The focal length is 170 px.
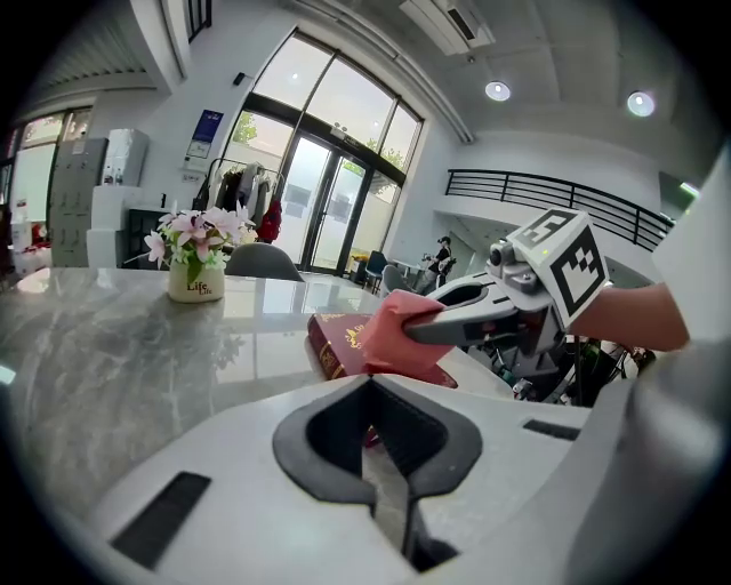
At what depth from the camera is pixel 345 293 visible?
0.611 metres

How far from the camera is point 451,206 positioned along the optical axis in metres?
3.836

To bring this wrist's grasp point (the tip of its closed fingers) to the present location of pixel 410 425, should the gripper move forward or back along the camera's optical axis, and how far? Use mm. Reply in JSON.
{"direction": "back", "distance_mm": 42}

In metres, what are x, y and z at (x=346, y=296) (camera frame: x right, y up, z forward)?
(-0.068, -0.019, 0.585)

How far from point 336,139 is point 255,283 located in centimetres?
340.0

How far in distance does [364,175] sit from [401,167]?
1083 mm

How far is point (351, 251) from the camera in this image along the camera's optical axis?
11.951 feet

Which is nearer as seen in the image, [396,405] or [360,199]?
[396,405]

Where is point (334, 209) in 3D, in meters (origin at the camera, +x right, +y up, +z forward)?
(-0.622, 1.563, 3.112)

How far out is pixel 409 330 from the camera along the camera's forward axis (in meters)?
0.165

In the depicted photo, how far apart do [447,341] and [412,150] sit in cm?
491.0

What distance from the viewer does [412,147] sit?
11.238 feet

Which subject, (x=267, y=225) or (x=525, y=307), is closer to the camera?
(x=525, y=307)

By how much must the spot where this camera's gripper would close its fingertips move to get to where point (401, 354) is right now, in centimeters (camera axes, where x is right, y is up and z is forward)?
(3.1, -1.8, 7.5)

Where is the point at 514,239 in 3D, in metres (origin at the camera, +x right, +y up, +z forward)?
(0.147, 0.051, 0.137)

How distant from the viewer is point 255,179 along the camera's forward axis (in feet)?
6.043

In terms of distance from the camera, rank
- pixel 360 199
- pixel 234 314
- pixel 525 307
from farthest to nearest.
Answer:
pixel 360 199, pixel 234 314, pixel 525 307

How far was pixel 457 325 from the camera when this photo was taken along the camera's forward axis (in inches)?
5.38

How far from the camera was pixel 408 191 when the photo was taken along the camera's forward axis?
351.2 centimetres

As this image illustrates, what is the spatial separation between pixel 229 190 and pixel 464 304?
2744 mm

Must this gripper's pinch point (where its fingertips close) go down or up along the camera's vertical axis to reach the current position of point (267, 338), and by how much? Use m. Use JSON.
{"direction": "down", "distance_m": 0.027}

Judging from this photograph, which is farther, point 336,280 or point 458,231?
point 458,231

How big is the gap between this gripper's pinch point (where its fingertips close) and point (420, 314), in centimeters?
7.7

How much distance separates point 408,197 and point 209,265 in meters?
4.094

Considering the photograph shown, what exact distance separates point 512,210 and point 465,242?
87.68 inches

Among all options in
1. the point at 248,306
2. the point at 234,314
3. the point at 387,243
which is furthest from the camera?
the point at 387,243

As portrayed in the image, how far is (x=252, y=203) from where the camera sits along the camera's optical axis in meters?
1.868
